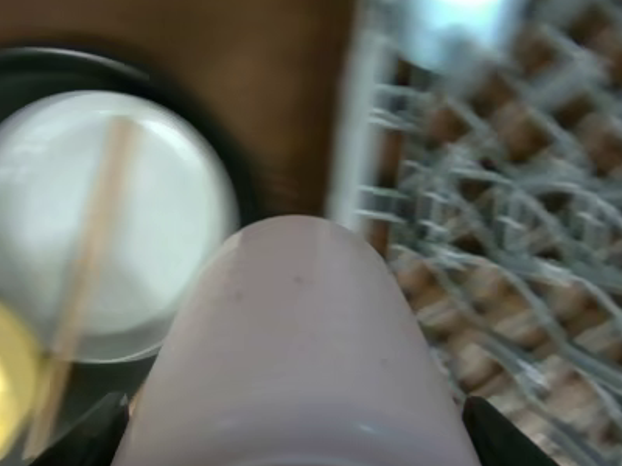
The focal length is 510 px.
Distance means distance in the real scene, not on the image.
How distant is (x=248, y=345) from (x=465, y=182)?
0.291m

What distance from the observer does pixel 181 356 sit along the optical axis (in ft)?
0.269

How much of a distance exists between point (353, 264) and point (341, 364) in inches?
1.62

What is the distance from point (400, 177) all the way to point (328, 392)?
0.966 ft

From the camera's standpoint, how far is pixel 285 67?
36.0 cm

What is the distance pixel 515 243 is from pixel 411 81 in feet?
0.420

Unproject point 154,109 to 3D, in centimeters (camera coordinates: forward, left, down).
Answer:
(34.6, 10.8, -8.5)

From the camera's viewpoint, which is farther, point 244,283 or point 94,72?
point 94,72

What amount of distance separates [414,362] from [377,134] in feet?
0.931

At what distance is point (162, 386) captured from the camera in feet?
0.250

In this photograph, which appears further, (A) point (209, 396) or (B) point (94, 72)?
(B) point (94, 72)

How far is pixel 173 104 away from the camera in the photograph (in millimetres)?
343

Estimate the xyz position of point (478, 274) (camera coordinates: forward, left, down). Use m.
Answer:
(0.341, -0.112, 0.028)

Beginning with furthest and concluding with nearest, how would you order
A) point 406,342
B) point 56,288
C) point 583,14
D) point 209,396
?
point 56,288, point 583,14, point 406,342, point 209,396

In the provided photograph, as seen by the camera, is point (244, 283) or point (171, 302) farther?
point (171, 302)

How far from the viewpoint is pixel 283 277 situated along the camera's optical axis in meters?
0.099

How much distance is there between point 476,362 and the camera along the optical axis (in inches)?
13.63

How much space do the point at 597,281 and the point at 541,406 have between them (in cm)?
9.1

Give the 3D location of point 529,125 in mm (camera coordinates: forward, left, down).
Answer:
(339, -144, -72)

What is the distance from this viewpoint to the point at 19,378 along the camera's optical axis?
1.083 feet

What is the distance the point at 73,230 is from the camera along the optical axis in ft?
1.191

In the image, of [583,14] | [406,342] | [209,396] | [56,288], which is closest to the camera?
[209,396]

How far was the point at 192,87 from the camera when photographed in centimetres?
36.3
